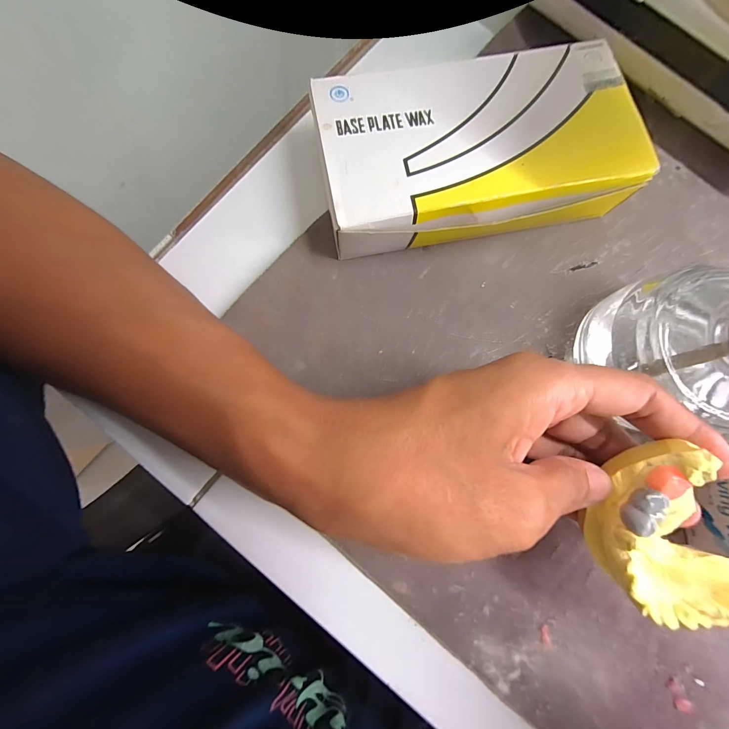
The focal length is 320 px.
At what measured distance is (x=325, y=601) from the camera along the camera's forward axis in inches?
6.33

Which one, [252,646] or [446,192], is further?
[252,646]

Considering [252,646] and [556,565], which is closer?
[556,565]

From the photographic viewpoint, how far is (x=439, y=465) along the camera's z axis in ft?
0.299

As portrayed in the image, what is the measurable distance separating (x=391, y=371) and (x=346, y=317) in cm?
3.7

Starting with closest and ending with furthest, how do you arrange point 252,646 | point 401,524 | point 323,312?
point 401,524
point 323,312
point 252,646

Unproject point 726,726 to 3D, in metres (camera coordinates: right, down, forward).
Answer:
(0.169, 0.169, 0.150)

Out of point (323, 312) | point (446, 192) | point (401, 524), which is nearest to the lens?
point (401, 524)

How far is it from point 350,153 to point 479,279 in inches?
3.51

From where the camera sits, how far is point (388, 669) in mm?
155

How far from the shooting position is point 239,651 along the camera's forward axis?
0.592 ft

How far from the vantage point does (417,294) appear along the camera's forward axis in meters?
0.171

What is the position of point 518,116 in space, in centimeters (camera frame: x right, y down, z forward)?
(7.4, -11.9, 15.4)

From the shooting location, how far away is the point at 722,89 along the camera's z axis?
15.6 cm

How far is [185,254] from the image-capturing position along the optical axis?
0.175 meters

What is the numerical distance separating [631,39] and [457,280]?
5.89 inches

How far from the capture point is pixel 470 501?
89mm

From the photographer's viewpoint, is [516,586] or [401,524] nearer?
[401,524]

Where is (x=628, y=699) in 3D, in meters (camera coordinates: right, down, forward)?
(0.124, 0.157, 0.150)

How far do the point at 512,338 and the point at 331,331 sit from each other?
0.096 m

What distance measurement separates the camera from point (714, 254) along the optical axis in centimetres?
18.0

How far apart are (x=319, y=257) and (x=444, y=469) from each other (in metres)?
0.128

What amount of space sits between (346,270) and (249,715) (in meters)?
0.220
